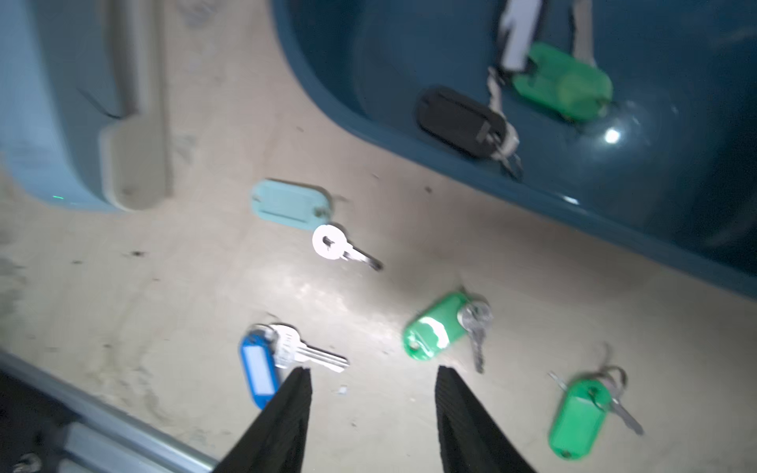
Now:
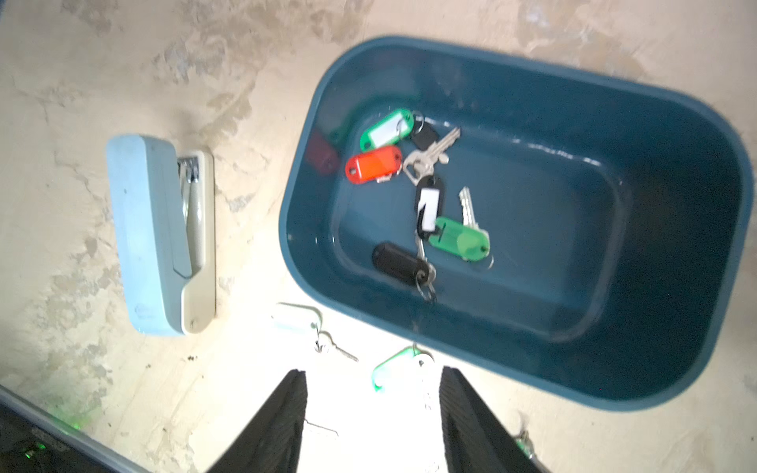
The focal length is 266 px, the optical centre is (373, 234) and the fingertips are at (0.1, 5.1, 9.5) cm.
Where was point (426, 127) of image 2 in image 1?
out of view
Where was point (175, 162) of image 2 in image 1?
out of view
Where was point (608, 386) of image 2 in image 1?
out of view
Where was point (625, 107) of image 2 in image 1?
out of view
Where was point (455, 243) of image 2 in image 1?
[556, 89]
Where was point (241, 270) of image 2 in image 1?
[206, 127]
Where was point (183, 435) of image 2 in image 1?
[133, 354]
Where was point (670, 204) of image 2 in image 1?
out of view
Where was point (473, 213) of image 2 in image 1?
[591, 40]
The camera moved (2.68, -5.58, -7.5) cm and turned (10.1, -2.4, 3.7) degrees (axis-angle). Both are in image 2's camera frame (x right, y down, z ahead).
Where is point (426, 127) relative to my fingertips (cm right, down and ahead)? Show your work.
Match in image 1: out of view, so can't triangulate
Estimated depth ~ 22.3 cm
Right of the camera ~ 4.4 cm
Down from the camera ~ -8.4 cm
Offset = (right, down, depth) - fingertips = (4.4, -8.4, 22.3) - (0.1, 5.1, 9.5) = (4.3, -13.5, 12.8) cm
Between the fingers? no
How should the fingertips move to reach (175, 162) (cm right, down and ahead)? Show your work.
Match in image 1: out of view, so can't triangulate
Estimated depth ~ 21.3 cm
Right of the camera ~ -15.9 cm
Down from the camera ~ -5.4 cm
Offset = (right, down, depth) - fingertips = (-15.9, -5.4, 21.3) - (0.1, 5.1, 9.5) = (-16.0, -10.5, 11.8) cm
Between the fingers? no
